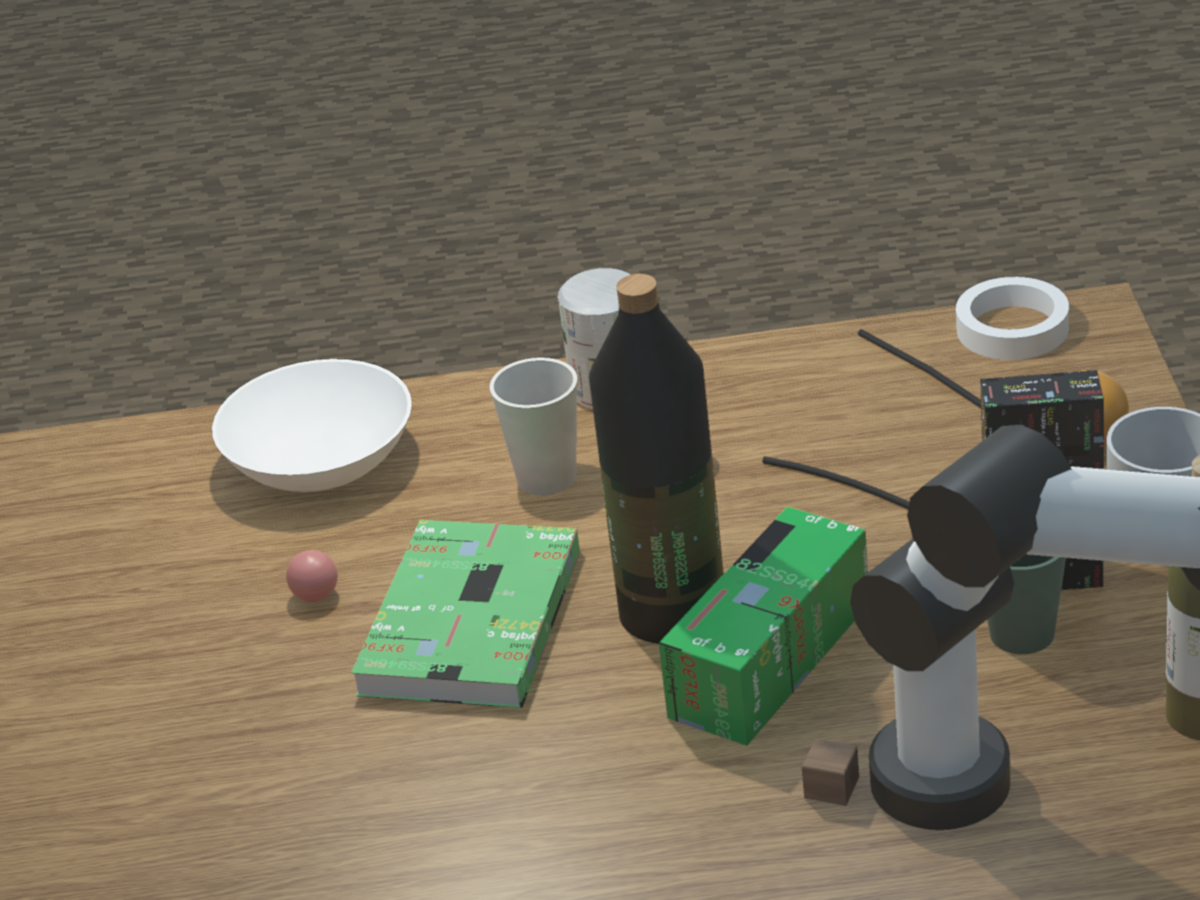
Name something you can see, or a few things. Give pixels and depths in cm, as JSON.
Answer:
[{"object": "block", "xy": [830, 772], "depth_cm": 201.6}, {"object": "cup", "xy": [539, 422], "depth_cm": 233.3}]

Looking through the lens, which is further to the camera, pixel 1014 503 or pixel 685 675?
pixel 685 675

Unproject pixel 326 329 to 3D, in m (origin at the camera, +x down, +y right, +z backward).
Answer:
(-0.190, -0.430, -4.352)

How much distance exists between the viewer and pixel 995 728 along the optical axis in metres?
2.032

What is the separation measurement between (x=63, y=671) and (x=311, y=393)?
0.383 m

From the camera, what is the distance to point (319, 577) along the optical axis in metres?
2.272

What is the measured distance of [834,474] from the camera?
2358 millimetres

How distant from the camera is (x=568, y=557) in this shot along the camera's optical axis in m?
2.278

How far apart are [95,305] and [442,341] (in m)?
0.610

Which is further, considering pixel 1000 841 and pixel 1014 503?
pixel 1000 841

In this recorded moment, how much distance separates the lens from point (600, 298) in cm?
243.1

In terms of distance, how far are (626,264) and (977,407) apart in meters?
2.027

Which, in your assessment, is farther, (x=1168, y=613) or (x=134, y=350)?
(x=134, y=350)

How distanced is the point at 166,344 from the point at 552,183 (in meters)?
0.727

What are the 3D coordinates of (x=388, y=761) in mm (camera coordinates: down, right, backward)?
(239, -162, -2125)

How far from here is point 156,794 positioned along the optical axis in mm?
2121

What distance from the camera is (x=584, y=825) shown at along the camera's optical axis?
204.4 cm

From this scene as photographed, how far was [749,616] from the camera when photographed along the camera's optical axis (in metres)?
2.103
